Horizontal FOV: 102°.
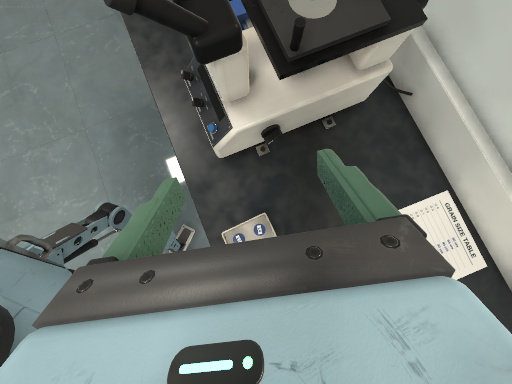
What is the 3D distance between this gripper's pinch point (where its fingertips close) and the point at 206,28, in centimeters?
24.1

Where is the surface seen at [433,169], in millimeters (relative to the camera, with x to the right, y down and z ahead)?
(483, -61, 563)

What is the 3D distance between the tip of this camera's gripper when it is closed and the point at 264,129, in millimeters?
340

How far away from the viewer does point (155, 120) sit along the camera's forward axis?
1.445m

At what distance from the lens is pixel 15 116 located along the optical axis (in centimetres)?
143.9

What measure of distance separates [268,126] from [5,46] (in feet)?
7.634

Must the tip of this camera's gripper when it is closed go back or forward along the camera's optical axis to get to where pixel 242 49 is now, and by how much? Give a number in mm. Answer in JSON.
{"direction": "forward", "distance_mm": 163}

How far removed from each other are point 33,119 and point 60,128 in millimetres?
205

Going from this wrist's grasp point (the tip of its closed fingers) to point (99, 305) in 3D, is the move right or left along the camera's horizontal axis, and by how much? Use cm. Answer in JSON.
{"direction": "left", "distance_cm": 3.7}

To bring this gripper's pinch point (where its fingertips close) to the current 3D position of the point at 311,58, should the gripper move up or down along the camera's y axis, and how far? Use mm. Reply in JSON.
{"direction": "up", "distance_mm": 202}

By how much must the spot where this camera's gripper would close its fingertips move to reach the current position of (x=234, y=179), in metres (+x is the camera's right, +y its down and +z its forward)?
(-0.051, -0.022, 0.402)

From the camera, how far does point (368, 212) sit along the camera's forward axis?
0.280 feet

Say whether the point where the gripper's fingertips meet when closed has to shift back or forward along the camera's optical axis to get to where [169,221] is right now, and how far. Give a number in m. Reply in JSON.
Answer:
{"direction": "back", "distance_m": 0.023}

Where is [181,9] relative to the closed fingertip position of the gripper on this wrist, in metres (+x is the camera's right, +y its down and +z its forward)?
(-0.081, -0.203, 0.092)

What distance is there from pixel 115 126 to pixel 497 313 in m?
1.972

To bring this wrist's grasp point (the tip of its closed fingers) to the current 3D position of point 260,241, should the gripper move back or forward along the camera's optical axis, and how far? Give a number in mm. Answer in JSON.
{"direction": "back", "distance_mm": 86}

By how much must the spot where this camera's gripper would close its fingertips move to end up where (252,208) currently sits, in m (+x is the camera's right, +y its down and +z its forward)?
(-0.003, 0.055, 0.391)

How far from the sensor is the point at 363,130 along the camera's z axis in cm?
57.7

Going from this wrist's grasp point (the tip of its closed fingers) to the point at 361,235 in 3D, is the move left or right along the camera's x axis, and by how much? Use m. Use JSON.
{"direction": "right", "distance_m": 0.037}

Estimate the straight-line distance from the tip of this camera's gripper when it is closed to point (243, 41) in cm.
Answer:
26.8
